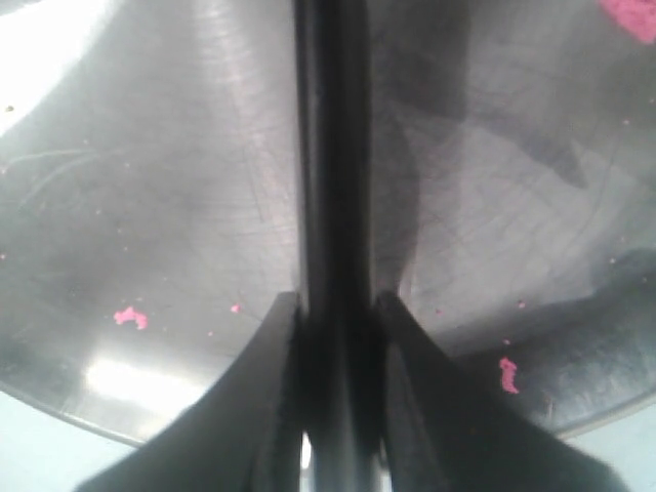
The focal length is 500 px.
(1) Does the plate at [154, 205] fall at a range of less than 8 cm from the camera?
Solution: No.
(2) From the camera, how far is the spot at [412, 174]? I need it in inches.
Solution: 3.9 in.
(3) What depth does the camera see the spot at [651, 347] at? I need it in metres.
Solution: 0.104 m.
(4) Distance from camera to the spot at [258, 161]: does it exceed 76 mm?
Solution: Yes.
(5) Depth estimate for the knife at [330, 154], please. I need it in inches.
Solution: 3.6 in.
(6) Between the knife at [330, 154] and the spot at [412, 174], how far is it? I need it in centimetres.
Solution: 1.8 cm.
